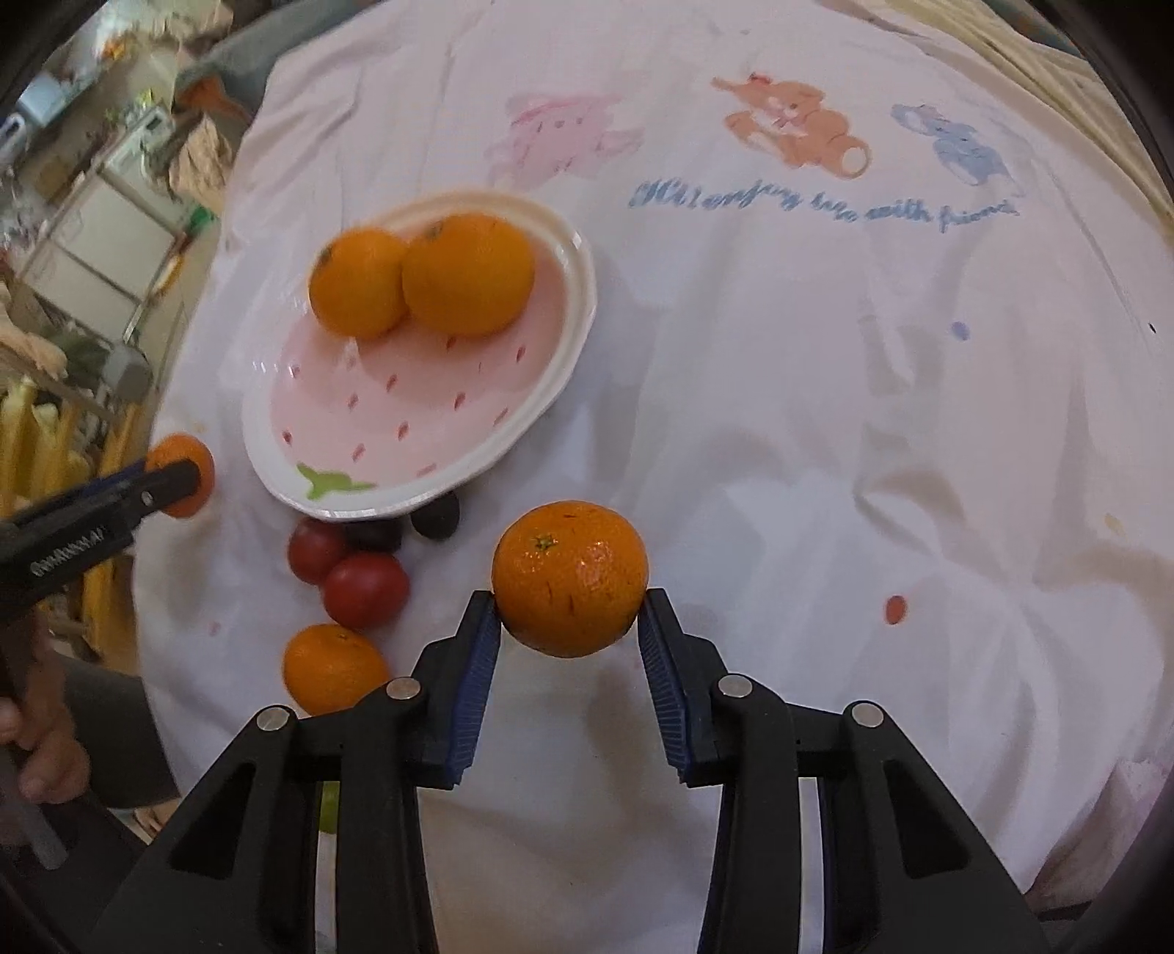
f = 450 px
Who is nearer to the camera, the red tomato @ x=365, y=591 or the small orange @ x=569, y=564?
the small orange
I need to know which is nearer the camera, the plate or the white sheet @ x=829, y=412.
the white sheet
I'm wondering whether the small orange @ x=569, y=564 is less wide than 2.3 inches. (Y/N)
Y
